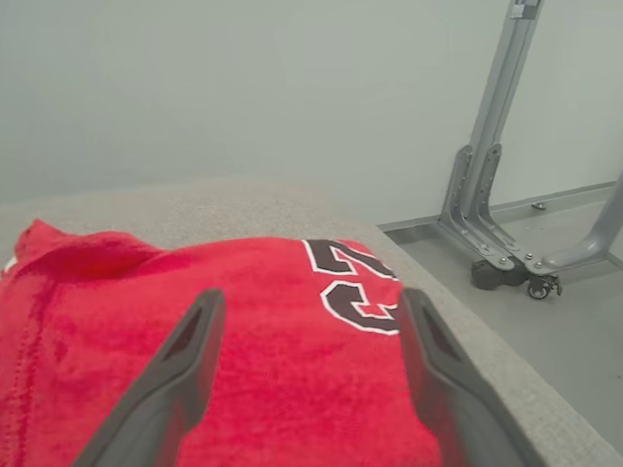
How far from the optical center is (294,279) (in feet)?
0.698

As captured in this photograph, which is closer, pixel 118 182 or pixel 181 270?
pixel 181 270

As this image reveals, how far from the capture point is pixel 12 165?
58.3 centimetres

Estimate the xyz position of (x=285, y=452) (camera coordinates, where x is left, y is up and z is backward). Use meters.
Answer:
(0.010, -0.082, -0.154)

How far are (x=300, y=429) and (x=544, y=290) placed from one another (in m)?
0.768

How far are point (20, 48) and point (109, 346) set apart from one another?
517 mm

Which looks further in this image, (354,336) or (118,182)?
(118,182)

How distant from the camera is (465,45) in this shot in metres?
0.770

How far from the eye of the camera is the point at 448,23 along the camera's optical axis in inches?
28.99

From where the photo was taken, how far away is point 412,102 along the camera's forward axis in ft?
2.587

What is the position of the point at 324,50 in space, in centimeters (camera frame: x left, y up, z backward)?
(-1.8, 28.2, -67.8)

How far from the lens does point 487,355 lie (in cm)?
23.2

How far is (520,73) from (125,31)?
66.5cm

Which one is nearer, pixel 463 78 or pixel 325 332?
pixel 325 332

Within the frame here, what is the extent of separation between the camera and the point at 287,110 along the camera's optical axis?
705mm

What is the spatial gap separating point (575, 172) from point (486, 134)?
13.27 inches

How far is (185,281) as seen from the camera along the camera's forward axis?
207mm
